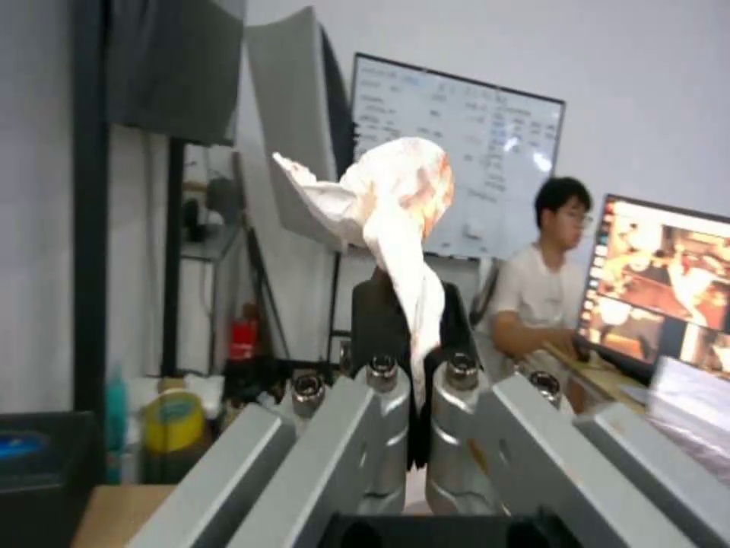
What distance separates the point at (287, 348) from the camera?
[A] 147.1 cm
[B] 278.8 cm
B
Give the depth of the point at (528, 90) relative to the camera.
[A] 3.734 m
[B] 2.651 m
B
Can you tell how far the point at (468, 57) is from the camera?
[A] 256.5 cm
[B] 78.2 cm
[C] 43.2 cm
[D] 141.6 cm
A
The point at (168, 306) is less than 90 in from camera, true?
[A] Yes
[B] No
A
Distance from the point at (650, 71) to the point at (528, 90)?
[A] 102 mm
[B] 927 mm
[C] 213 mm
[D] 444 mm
B
